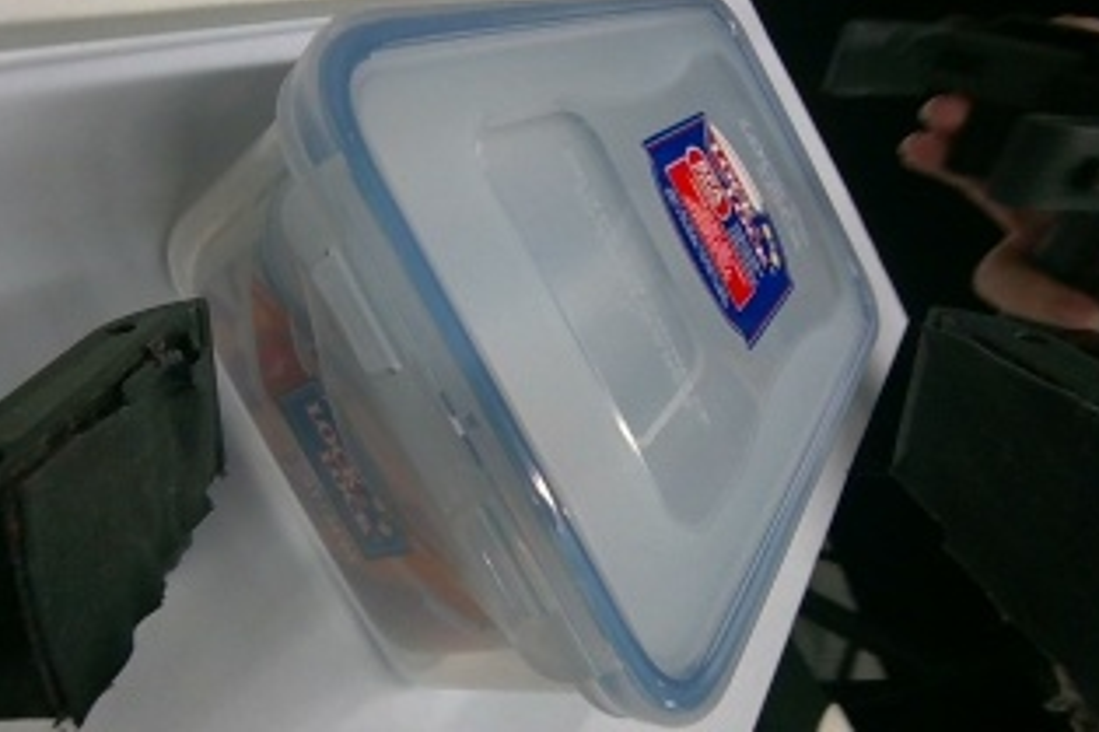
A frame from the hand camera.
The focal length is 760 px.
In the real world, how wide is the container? That'd be about 4.9 in.
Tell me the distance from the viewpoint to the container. It's about 5.0 in away.
